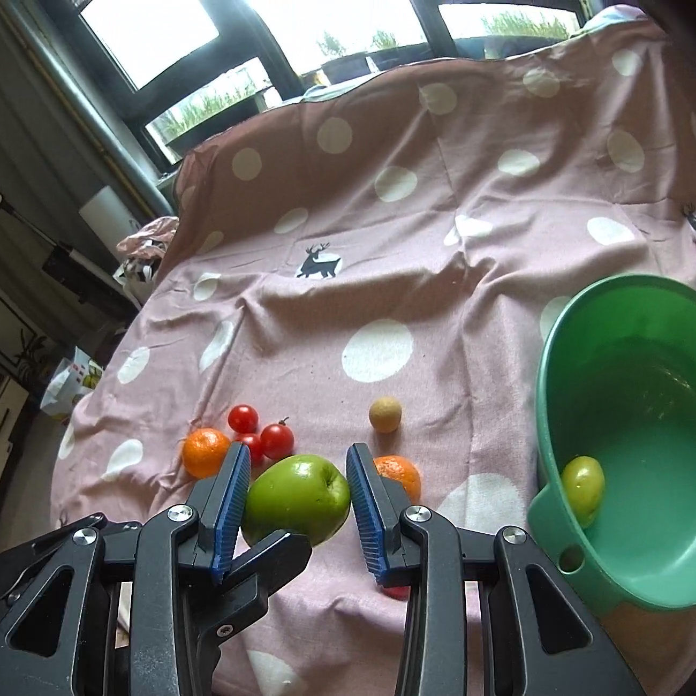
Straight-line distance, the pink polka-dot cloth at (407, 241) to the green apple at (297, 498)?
36.7 cm
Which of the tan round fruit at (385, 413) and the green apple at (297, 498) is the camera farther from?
The tan round fruit
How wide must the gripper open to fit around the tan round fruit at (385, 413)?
2.5 cm
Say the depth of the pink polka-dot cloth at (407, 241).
37.7 cm
